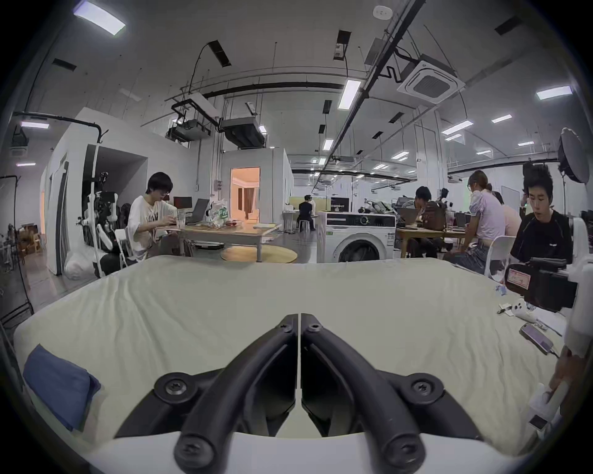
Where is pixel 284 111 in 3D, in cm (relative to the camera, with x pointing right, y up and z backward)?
(-51.2, 518.7, -605.5)

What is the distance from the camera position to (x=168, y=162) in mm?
3946

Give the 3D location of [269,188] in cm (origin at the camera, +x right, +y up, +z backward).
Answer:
(-97.4, 173.2, -602.3)

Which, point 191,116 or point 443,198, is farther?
point 191,116

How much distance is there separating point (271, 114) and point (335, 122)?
2.792 metres

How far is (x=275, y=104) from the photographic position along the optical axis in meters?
5.456

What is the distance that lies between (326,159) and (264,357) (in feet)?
26.873

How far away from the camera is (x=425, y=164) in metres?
4.979

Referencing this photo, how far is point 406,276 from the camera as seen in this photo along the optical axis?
729 millimetres

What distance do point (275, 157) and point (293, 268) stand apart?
583.7 centimetres

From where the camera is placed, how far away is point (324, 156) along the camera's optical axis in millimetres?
7473

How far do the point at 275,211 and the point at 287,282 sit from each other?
563.5 centimetres

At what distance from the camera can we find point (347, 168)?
7.687 metres

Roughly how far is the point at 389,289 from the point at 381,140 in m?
8.942

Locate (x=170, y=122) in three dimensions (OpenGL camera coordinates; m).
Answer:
(-4.029, 3.709, -3.874)

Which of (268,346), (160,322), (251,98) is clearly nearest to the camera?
(268,346)

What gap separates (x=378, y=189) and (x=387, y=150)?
2.040m

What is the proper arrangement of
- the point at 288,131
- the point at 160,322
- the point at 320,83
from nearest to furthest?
the point at 160,322
the point at 320,83
the point at 288,131

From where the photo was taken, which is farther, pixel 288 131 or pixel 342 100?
pixel 288 131

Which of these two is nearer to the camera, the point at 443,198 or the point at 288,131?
the point at 443,198

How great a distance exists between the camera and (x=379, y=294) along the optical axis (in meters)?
0.578

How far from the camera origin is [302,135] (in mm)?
7037

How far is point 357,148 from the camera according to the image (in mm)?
7454
